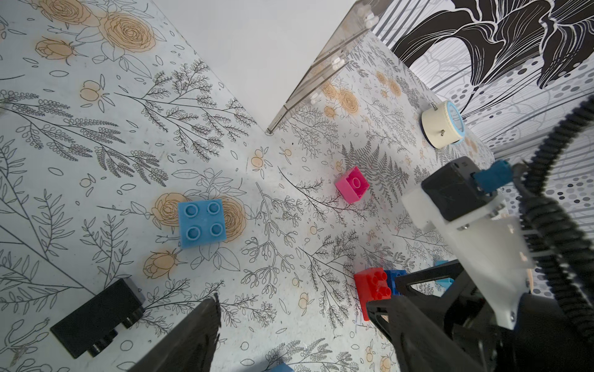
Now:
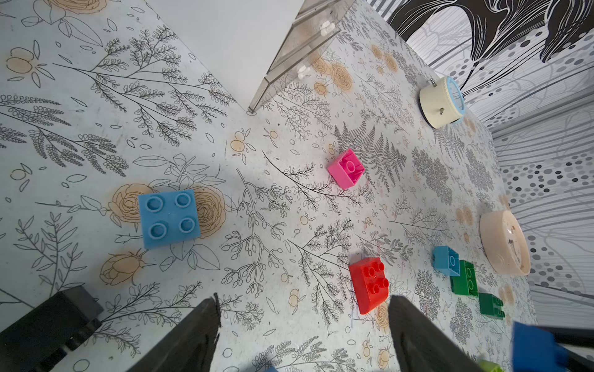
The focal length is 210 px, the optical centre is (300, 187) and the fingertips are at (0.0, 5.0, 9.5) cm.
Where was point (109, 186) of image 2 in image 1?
[153, 194]
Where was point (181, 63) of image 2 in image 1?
[212, 90]
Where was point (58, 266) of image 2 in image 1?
[112, 260]
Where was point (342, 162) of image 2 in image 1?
[349, 178]
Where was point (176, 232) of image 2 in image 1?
[208, 235]
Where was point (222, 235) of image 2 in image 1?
[242, 240]
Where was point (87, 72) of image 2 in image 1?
[139, 99]
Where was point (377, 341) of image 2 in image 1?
[380, 348]
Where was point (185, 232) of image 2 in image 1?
[215, 236]
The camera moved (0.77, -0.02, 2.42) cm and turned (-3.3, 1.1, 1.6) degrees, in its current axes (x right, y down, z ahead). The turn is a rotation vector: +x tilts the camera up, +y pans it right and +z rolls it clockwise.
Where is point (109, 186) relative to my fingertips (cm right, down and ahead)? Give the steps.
In image 1: (153, 194)
Lens distortion: small
With the camera's turn undone = (153, 194) rotated by (3.3, -1.1, -1.6) degrees = (147, 186)
Shift in x = 147 - 109 = 38 px
Pixels from centre = 147 - 300 = -153 px
Depth = (focal length × move right - pixels from centre × move ahead) / shift = (210 × 0.77 - (-153) × 2.42) / 38 = (161.7 - (-370.26)) / 38 = 531.96 / 38 = 14.0 cm
Right of the camera = (x - centre x) × depth / focal length = (109 - 300) × 14.0 / 210 = -12.7 cm
Down from the camera = (y - centre y) × depth / focal length = (186 - 187) × 14.0 / 210 = -0.1 cm
Offset = (right, down, depth) - fingertips = (-12.7, -0.1, 14.0) - (0.0, 5.0, 9.5) = (-12.7, -5.1, 4.5) cm
Would the fingertips close on that exact spot? no
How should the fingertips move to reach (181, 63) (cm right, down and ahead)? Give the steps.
In image 1: (212, 90)
Lens distortion: small
With the camera's turn undone = (212, 90) rotated by (3.3, -1.1, -1.6) degrees = (202, 77)
Shift in x = 202 - 181 = 21 px
Pixels from centre = 202 - 300 = -98 px
Depth = (focal length × move right - pixels from centre × move ahead) / shift = (210 × 0.77 - (-98) × 2.42) / 21 = (161.7 - (-237.16)) / 21 = 398.86 / 21 = 19.0 cm
Right of the camera ≈ -10.9 cm
Down from the camera ≈ -10.5 cm
Offset = (right, down, depth) - fingertips = (-10.9, -10.5, 19.0) - (0.0, 5.0, 9.5) = (-10.9, -15.5, 9.5) cm
Would the fingertips close on that exact spot? no
